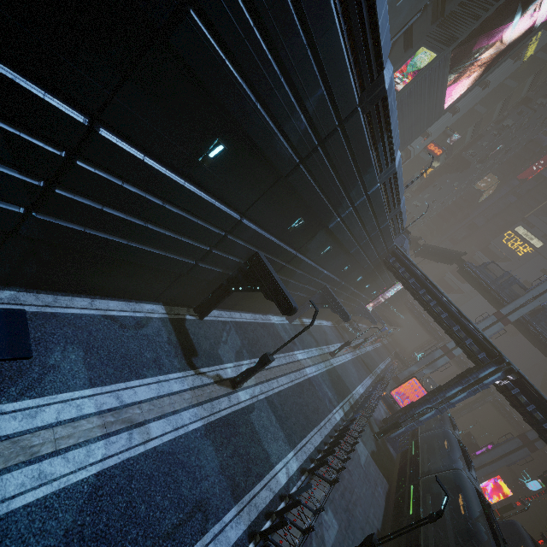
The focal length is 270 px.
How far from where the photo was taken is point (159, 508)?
24.8 feet

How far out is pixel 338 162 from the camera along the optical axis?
11.8 meters

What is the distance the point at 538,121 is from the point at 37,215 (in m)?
91.1

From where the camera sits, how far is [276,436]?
44.0 ft

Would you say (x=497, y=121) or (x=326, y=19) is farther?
(x=497, y=121)

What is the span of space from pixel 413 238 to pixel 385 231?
3277 cm

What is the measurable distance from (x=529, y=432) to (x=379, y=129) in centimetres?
4782

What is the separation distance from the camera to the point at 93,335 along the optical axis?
9.48 m

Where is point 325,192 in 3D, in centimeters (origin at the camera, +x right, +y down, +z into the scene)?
(246, -384, 1302)

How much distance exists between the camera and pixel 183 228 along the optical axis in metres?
9.99

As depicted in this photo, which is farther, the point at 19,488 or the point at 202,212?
the point at 202,212

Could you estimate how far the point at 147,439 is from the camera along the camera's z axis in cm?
855

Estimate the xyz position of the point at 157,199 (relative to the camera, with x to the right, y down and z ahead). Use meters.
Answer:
(-3.62, -2.31, 8.55)

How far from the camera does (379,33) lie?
8.48 metres

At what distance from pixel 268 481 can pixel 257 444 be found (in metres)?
1.39

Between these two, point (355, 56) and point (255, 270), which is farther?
point (255, 270)

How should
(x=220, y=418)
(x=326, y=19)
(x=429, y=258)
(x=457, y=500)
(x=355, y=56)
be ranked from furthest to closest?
(x=429, y=258) > (x=457, y=500) > (x=220, y=418) > (x=355, y=56) > (x=326, y=19)

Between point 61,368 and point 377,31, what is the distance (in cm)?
1393

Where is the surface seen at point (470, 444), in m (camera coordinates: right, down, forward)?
(32.17, 27.84, 44.66)

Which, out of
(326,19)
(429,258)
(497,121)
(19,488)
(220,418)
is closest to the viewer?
(19,488)

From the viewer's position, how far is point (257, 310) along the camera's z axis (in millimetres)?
21125

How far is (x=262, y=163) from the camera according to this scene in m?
9.84

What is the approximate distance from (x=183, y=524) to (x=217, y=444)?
279 centimetres
